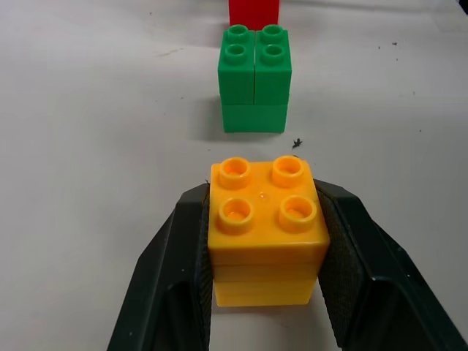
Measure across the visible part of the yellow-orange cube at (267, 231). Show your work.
True size: about 4.7 cm
Edge pixels: (266, 161), (270, 305)
Apparent size = sqrt((270 - 266)^2 + (305 - 161)^2) = 144 px
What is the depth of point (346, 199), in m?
0.074
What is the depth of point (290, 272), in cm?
8.0
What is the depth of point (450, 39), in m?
0.206
